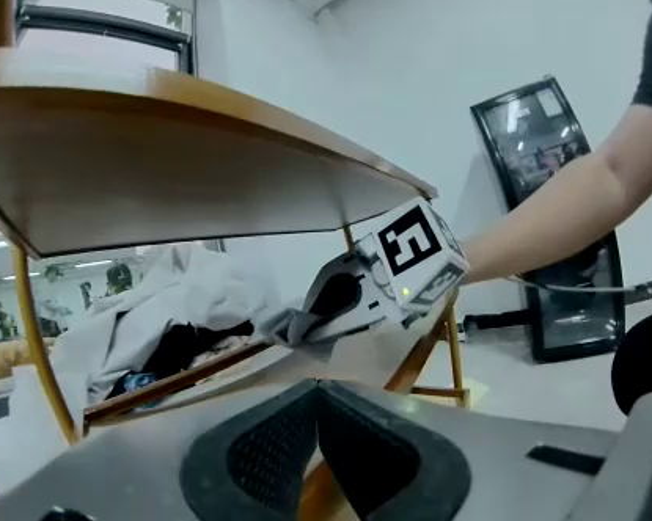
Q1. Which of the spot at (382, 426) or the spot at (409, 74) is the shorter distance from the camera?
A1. the spot at (382, 426)

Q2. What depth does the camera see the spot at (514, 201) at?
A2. 75.8cm

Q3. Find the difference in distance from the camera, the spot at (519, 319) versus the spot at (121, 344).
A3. 70.5cm

